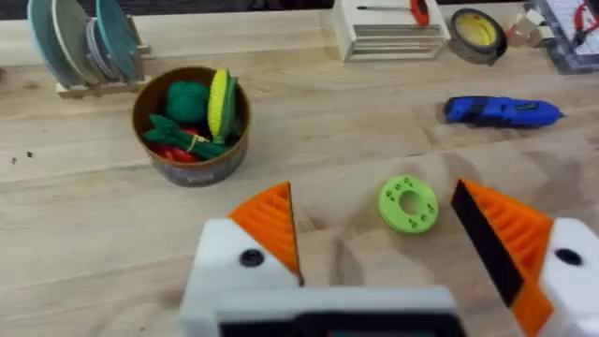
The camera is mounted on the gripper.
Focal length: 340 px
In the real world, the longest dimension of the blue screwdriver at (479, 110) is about 21.3 centimeters.
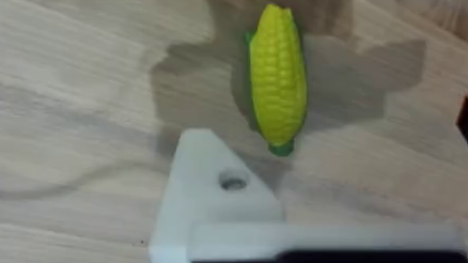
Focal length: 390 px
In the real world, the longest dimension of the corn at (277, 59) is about 9.3 centimeters.
